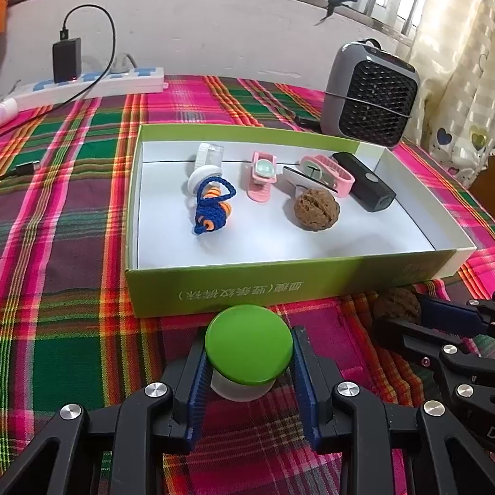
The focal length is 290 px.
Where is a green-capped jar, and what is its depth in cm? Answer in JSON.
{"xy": [248, 350], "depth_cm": 10.1}
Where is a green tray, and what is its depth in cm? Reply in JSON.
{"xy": [283, 281], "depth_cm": 13.3}
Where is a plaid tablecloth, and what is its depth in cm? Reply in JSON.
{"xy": [16, 326], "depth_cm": 11.0}
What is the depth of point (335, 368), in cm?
9.0
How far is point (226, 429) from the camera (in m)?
0.106
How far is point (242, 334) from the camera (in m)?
0.105
